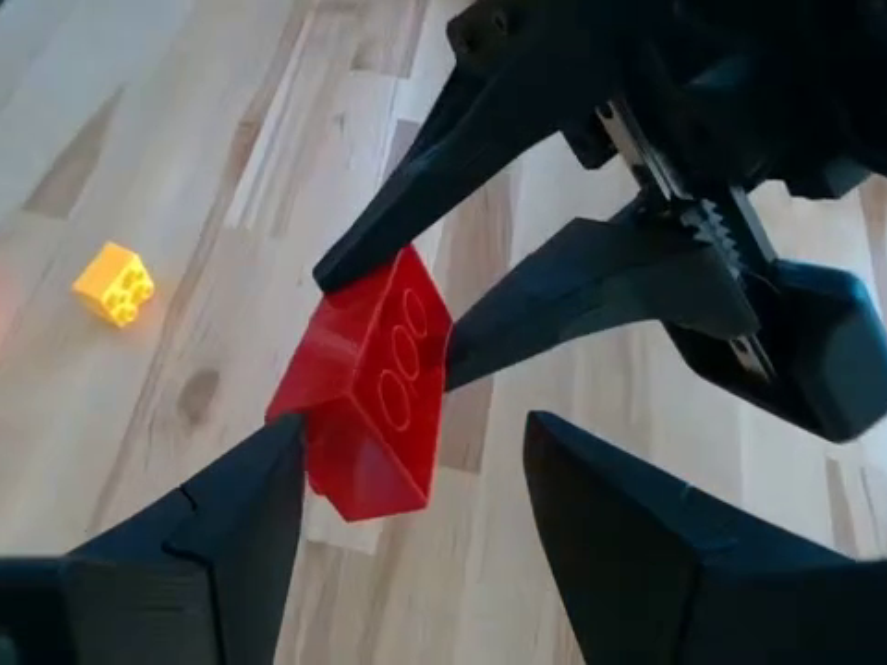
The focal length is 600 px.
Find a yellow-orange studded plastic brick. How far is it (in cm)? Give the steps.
Location: (113, 287)
Edge pixels: (96, 311), (139, 258)
Size in the image = √((139 - 96)² + (311 - 258)²) = 68 px
Real size ≈ 3.6 cm
Distance from the camera = focal length · real size / size in the image = 600 · 3.6 / 68 = 31.8 cm
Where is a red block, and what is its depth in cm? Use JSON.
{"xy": [363, 381], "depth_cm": 11.7}
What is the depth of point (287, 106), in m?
0.41
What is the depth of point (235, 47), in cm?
43.5
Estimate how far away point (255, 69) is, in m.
0.43
